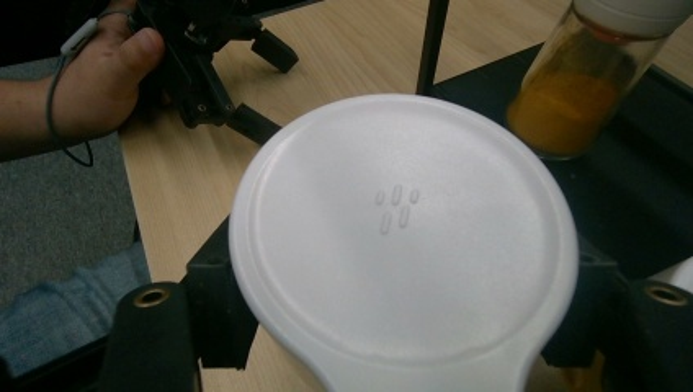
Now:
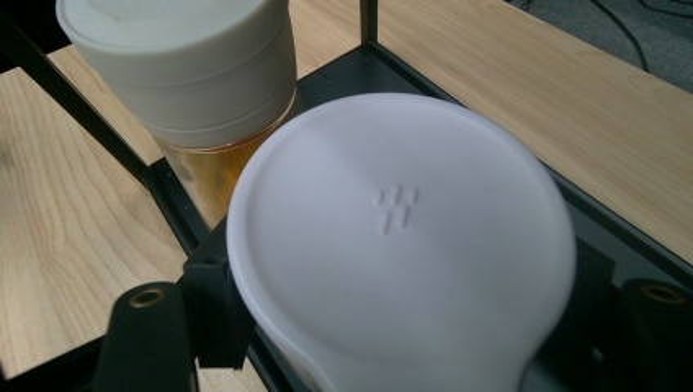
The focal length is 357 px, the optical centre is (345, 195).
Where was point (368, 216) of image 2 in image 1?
moved
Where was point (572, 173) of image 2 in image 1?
out of view
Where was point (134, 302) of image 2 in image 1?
on the gripper
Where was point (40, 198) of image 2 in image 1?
[336, 99]
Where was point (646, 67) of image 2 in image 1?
out of view
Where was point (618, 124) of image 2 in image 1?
out of view
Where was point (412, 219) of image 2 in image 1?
moved
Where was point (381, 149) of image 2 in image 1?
moved
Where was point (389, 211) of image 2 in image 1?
moved
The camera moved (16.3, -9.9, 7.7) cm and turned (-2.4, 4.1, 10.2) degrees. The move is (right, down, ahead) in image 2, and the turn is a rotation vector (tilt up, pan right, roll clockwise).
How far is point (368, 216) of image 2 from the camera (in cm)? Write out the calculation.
Same point in image 1: it moved, so can't triangulate
Depth by eye ~ 5.7 cm
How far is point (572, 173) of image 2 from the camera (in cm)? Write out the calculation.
Same point in image 1: out of view, so can't triangulate
Depth by eye ~ 23.3 cm
